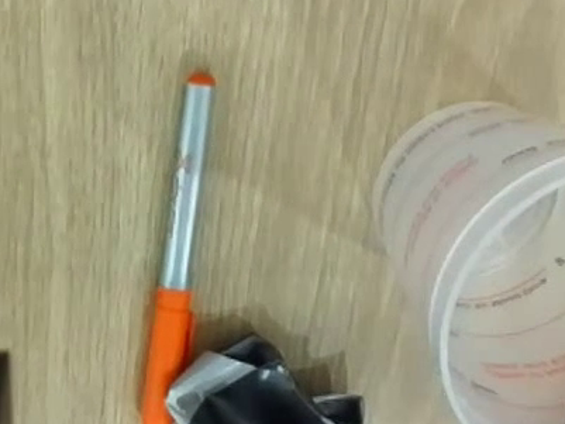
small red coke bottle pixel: can't see any small red coke bottle
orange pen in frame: yes
